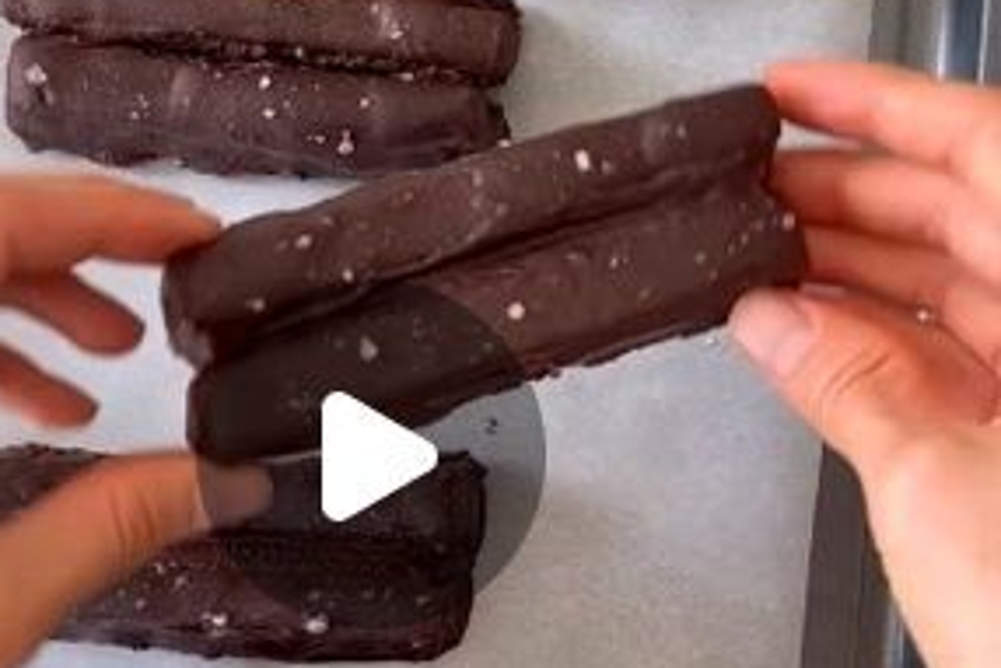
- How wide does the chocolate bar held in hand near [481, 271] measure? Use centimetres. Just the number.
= 4.3
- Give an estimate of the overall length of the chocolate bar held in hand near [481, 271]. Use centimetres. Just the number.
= 11.5
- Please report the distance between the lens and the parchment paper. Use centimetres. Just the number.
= 74.4
